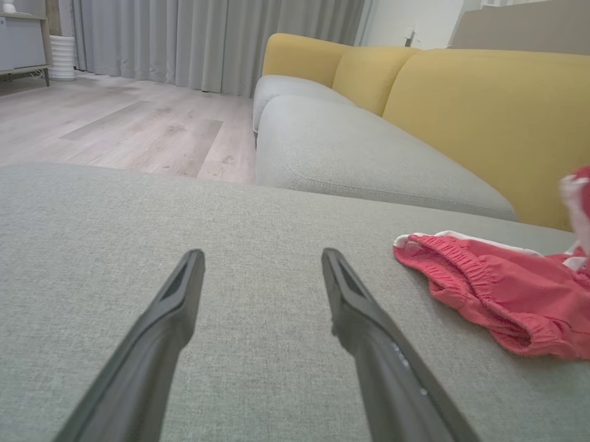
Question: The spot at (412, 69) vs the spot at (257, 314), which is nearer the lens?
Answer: The spot at (257, 314), it seems.

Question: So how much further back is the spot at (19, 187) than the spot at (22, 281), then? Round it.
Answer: by 11 cm

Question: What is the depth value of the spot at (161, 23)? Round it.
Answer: Its depth is about 305 cm.

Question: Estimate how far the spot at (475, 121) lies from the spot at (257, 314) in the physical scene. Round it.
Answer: My estimate is 102 cm.

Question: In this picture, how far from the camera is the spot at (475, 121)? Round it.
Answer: It's about 97 cm away.

